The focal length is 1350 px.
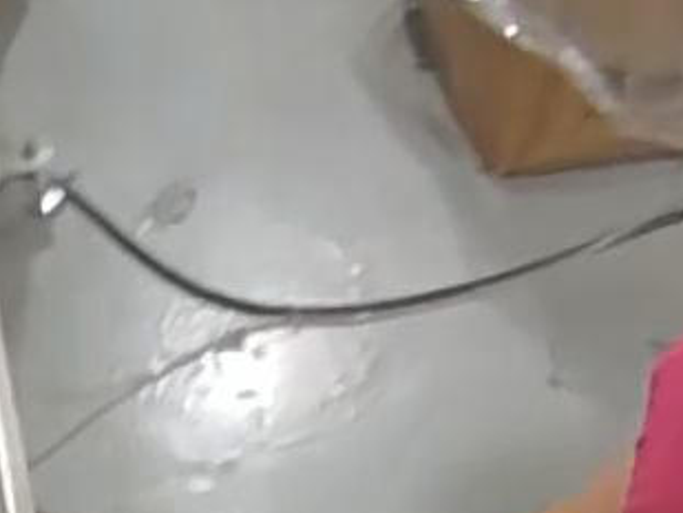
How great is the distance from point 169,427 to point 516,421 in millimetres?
425

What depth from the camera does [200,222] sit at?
1.866m

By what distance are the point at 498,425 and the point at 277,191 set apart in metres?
0.465

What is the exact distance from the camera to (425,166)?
6.057ft

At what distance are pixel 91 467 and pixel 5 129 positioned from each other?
0.519 metres

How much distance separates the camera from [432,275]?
1780 mm

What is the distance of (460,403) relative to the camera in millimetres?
1651

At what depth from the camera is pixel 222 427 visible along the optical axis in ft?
5.537

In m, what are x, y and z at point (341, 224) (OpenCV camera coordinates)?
(-0.001, -0.043, 1.849)

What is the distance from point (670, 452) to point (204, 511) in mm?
1291

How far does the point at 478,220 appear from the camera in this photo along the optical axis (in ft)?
5.899

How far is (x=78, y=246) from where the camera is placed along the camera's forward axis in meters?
1.832

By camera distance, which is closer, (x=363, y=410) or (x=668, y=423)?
(x=668, y=423)

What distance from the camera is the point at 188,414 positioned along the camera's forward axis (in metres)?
1.684

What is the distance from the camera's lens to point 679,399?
0.324 m

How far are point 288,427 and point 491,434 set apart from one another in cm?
25.7

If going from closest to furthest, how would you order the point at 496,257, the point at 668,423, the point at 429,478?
the point at 668,423 < the point at 429,478 < the point at 496,257

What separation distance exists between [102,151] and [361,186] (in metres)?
0.356

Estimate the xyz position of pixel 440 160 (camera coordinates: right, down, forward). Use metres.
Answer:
(0.134, -0.130, 1.865)

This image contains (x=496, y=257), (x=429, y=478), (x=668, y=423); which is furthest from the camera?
(x=496, y=257)

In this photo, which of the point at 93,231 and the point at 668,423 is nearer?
the point at 668,423

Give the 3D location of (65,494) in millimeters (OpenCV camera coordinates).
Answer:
(-335, 289, 1612)

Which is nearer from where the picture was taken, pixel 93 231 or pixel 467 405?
pixel 467 405
